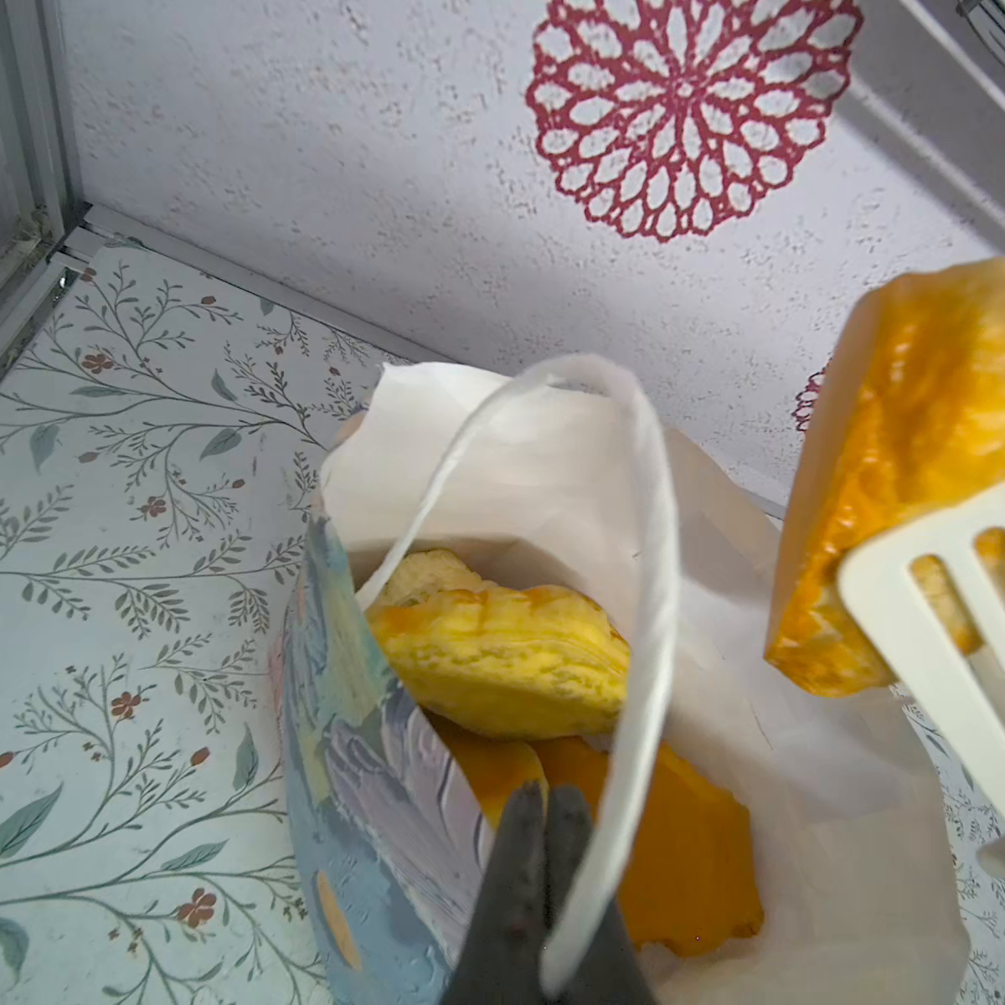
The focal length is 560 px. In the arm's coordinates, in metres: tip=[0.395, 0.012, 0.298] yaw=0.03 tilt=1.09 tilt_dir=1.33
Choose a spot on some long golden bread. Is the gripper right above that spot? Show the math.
Long golden bread: pixel (935, 453)
Where the gripper would land: (465, 833)
Error right in the image: about 0.058 m
Error up in the image: about 0.055 m
Image right, in the arm's axes = (cos(yaw), sin(yaw)) = (cos(0.03), sin(0.03)) = (1.000, 0.030)
Image up, in the arm's axes = (-sin(yaw), cos(yaw)) = (-0.030, 1.000)
Move = error right * image right + error up * image up = 0.058 * (1.000, 0.030) + 0.055 * (-0.030, 1.000) = (0.056, 0.057) m
New position = tip + move = (0.395, 0.012) + (0.056, 0.057) = (0.451, 0.069) m
Distance to move = sqrt(0.056^2 + 0.057^2) = 0.080 m
Lined up (within 0.02 m)? 0.080 >= 0.02, so no
